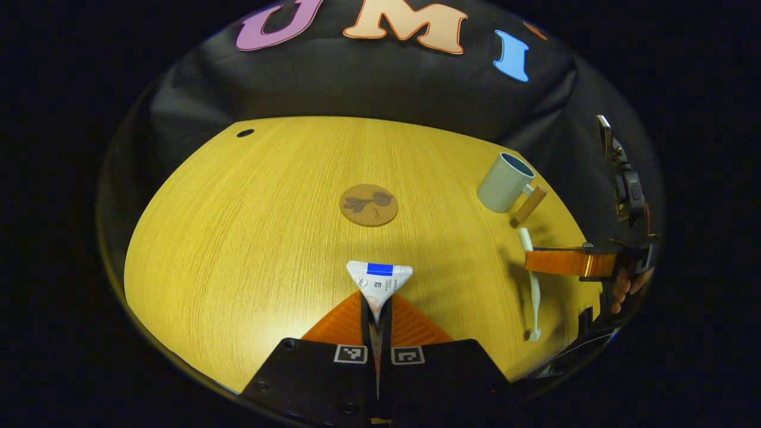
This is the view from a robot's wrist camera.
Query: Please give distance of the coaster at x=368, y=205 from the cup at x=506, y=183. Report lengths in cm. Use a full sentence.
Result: The real-world distance between the coaster at x=368, y=205 and the cup at x=506, y=183 is approximately 22.6 cm.
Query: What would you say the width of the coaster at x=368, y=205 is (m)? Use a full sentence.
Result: A grasp on the coaster at x=368, y=205 requires a jaw opening of about 0.081 m.
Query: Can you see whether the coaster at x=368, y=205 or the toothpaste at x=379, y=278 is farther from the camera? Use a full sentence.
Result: Between the coaster at x=368, y=205 and the toothpaste at x=379, y=278, the one lying at greater depth is the coaster.
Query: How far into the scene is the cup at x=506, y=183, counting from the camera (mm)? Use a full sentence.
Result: Seen from the camera, the cup at x=506, y=183 lies at a depth of 257 mm.
